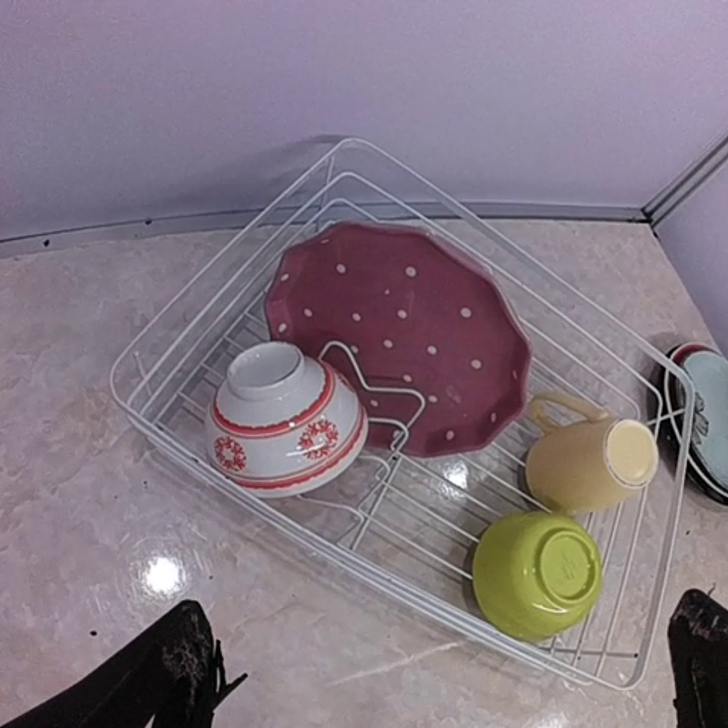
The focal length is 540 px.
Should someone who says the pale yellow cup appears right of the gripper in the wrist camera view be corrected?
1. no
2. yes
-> 1
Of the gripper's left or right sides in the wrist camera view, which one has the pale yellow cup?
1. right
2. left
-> 1
